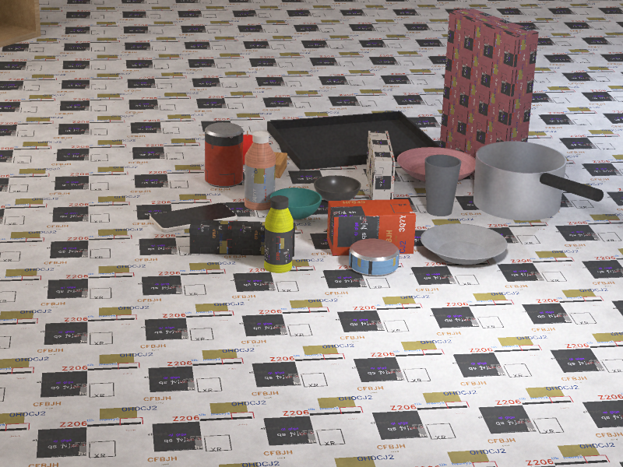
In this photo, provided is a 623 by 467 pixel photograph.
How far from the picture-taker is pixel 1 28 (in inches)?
139.17

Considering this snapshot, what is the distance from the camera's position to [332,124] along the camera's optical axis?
2.976 meters

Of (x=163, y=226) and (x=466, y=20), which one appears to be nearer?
(x=163, y=226)

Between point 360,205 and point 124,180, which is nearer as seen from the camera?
point 360,205

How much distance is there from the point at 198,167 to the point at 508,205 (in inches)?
24.80

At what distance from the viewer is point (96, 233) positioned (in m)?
2.426

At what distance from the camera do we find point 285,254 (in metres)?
2.290

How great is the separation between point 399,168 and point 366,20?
1112 millimetres

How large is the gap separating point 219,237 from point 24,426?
607 millimetres

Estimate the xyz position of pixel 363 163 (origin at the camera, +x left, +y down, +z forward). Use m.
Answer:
(-0.105, -0.143, 2.770)

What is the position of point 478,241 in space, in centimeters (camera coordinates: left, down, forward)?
(-29.7, 1.5, 242.7)

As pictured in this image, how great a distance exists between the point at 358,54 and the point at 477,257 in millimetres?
1217

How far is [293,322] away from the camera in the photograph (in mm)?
2141

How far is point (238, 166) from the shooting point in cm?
263.2

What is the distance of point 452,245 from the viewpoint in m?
2.415

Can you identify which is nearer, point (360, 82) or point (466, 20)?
point (466, 20)

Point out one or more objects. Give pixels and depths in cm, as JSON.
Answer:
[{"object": "bowl", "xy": [337, 187], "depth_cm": 262.7}]

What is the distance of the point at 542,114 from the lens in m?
3.095
